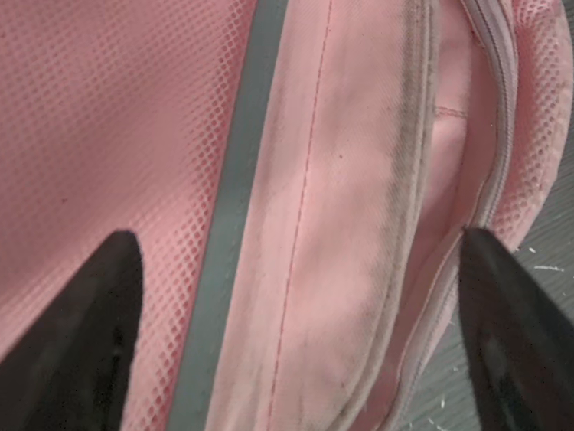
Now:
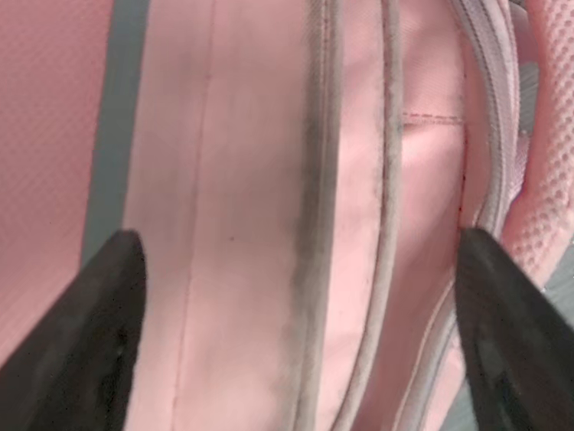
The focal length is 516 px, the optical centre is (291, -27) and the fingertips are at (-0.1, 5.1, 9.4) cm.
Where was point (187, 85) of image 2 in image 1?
[314, 30]
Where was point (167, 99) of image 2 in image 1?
[300, 36]
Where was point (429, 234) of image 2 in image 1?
[435, 203]
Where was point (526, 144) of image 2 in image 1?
[512, 139]
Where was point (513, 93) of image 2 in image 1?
[513, 96]
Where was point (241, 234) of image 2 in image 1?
[347, 152]
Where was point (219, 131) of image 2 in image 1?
[333, 72]
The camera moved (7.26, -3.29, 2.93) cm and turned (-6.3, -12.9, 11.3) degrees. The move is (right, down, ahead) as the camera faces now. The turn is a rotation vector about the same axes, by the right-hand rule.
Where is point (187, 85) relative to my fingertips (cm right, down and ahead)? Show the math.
In image 1: (314, 30)
Lens distortion: small
Corrected for the turn = (314, 30) rotated by (6.3, 12.9, -11.3) degrees = (438, -43)
Disparity in x = 438 − 187 = 251 px
Pixels from centre = 438 − 291 = 147 px
Depth = (focal length × move right − pixels from centre × move ahead) / disparity = (516 × 7.26 − 147 × 2.93) / 251 = (3746.16 − 430.71) / 251 = 3315.45 / 251 = 13.2 cm
Right of the camera ≈ -2.7 cm
Down from the camera ≈ 2.7 cm
From the fingertips = (right, down, depth) − fingertips = (-2.7, 2.7, 13.2) − (-0.1, 5.1, 9.4) = (-2.6, -2.4, 3.8) cm
If I closed now, would that point be between the fingertips? no
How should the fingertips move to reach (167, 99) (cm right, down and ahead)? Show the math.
In image 1: (300, 36)
Lens distortion: small
Corrected for the turn = (300, 36) rotated by (6.3, 12.9, -11.3) degrees = (425, -35)
Disparity in x = 425 − 167 = 258 px
Pixels from centre = 425 − 291 = 134 px
Depth = (focal length × move right − pixels from centre × move ahead) / disparity = (516 × 7.26 − 134 × 2.93) / 258 = (3746.16 − 392.62) / 258 = 3353.54 / 258 = 13.0 cm
Right of the camera ≈ -3.2 cm
Down from the camera ≈ 3.0 cm
From the fingertips = (right, down, depth) − fingertips = (-3.2, 3.0, 13.0) − (-0.1, 5.1, 9.4) = (-3.1, -2.1, 3.6) cm
If I closed now, would that point be between the fingertips? no
